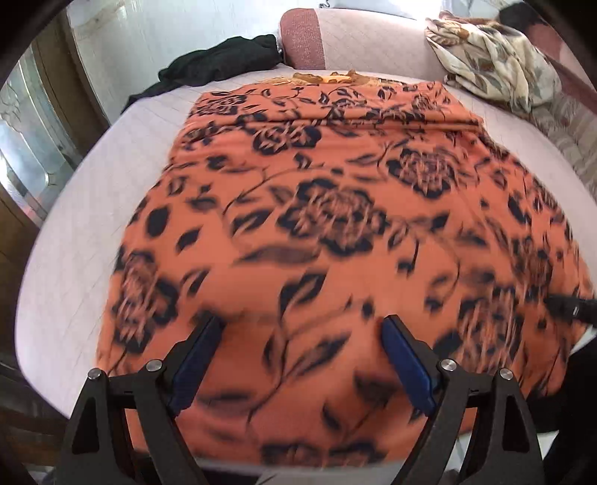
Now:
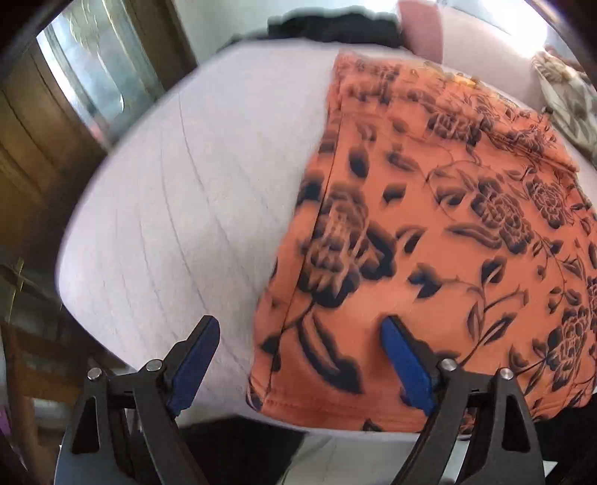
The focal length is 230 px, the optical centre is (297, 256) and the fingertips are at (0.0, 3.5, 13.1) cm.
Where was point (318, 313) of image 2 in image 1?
[129, 358]
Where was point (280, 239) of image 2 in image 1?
[105, 304]
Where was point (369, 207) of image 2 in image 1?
[160, 261]
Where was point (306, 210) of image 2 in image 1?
[116, 279]
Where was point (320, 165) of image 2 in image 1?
[127, 237]
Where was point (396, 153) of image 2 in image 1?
[201, 195]
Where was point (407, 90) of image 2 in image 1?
[236, 118]
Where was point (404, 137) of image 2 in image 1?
[217, 174]
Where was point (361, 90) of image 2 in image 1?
[190, 138]
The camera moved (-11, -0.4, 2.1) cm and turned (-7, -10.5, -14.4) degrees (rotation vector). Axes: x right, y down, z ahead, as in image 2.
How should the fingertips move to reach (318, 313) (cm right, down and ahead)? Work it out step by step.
Match in image 1: (129, 358)
Lens distortion: too large to triangulate
Depth ≈ 12.0 cm
Right of the camera = (x − centre x) × depth / focal length = (318 − 297) × 12.0 / 230 = 1.1 cm
Down from the camera = (y − centre y) × depth / focal length = (313 − 256) × 12.0 / 230 = 3.0 cm
From the fingertips = (right, down, depth) − fingertips = (1.1, 3.0, 12.0) − (0.0, 3.5, 13.1) = (1.1, -0.5, -1.1) cm
Between the fingers? yes
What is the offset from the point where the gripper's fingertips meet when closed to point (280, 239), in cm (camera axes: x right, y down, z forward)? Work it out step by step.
Match in image 1: (105, 304)
Lens distortion: too large to triangulate
Depth ≈ 14.5 cm
Right of the camera = (x − centre x) × depth / focal length = (280 − 297) × 14.5 / 230 = -1.1 cm
Down from the camera = (y − centre y) × depth / focal length = (239 − 256) × 14.5 / 230 = -1.1 cm
From the fingertips = (right, down, depth) − fingertips = (-1.1, -1.1, 14.5) − (0.0, 3.5, 13.1) = (-1.1, -4.6, 1.4) cm
Between the fingers? no
